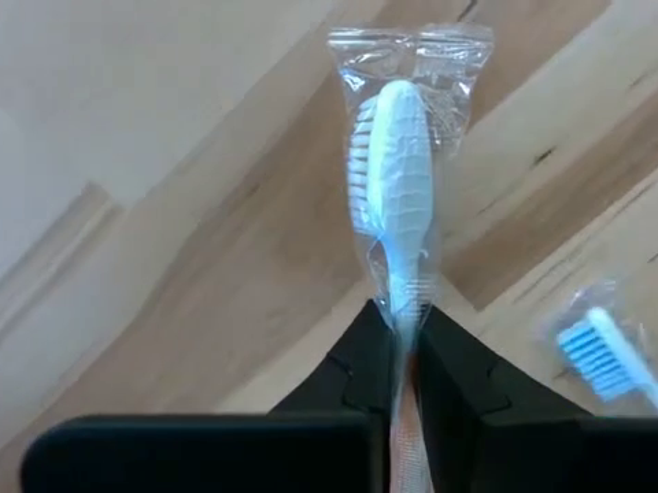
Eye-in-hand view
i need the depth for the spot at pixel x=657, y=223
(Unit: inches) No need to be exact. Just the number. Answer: 5
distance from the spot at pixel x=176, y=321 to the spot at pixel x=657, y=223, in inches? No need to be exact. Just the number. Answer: 5
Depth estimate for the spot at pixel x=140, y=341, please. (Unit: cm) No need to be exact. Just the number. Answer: 13
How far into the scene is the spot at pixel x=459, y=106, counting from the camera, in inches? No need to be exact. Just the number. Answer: 4
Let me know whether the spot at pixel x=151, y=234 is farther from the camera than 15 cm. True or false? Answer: False
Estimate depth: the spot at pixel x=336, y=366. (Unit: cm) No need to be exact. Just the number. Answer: 7
